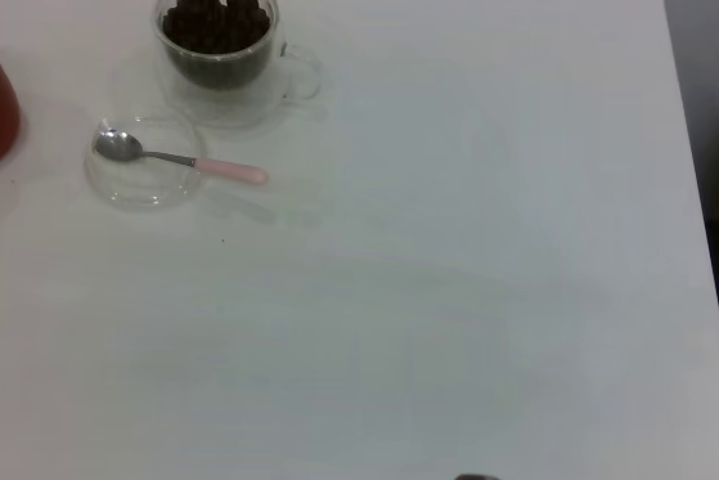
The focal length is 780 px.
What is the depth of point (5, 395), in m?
0.49
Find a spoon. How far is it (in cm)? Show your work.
Position in the image: (115, 144)
Endpoints: (95, 140), (264, 182)
Span in pixels = sqrt((264 - 95)^2 + (182 - 140)^2) = 174 px
Actual span: about 12.7 cm
Depth = focal length * actual span / span in pixels = 780 * 12.7 / 174 = 56.9 cm
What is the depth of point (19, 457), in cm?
46.8
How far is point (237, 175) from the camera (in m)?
0.57
